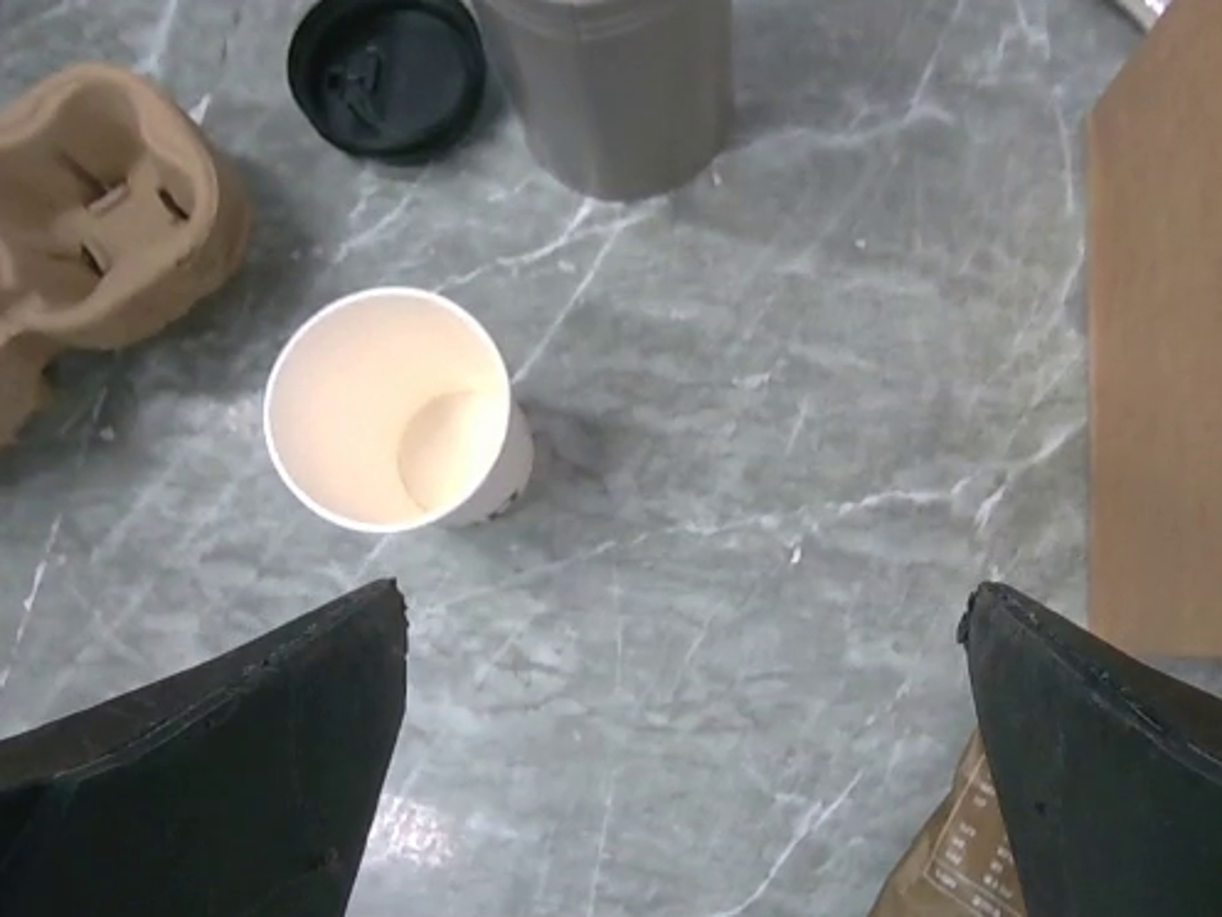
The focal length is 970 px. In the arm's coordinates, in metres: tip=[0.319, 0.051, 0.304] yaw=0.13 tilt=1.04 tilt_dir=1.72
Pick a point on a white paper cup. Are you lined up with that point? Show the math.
White paper cup: at (397, 432)
Going straight down, the gripper lands at: (728, 627)
Offset right in the picture ≈ -0.151 m
Offset up in the picture ≈ 0.086 m
Picture right, in the arm's axes = (cos(yaw), sin(yaw)) = (cos(0.13), sin(0.13)) = (0.992, 0.130)
Picture up, in the arm's axes = (-sin(yaw), cos(yaw)) = (-0.130, 0.992)
Move = offset right · picture right + offset up · picture up = -0.151 · (0.992, 0.130) + 0.086 · (-0.130, 0.992) = (-0.161, 0.066) m
Goal = tip + move = (0.319, 0.051) + (-0.161, 0.066) = (0.158, 0.117) m
Length of the move = √((-0.161)² + 0.066²) = 0.174 m
Lined up (within 0.02 m)? 0.174 ≥ 0.02, so no
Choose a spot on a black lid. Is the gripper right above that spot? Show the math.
Black lid: at (388, 52)
Going straight down, the gripper lands at: (728, 627)
Offset right in the picture ≈ -0.167 m
Offset up in the picture ≈ 0.275 m
Picture right, in the arm's axes = (cos(yaw), sin(yaw)) = (cos(0.13), sin(0.13)) = (0.992, 0.130)
Picture up, in the arm's axes = (-sin(yaw), cos(yaw)) = (-0.130, 0.992)
Move = offset right · picture right + offset up · picture up = -0.167 · (0.992, 0.130) + 0.275 · (-0.130, 0.992) = (-0.201, 0.251) m
Goal = tip + move = (0.319, 0.051) + (-0.201, 0.251) = (0.118, 0.302) m
Length of the move = √((-0.201)² + 0.251²) = 0.322 m
Lined up (within 0.02 m)? 0.322 ≥ 0.02, so no
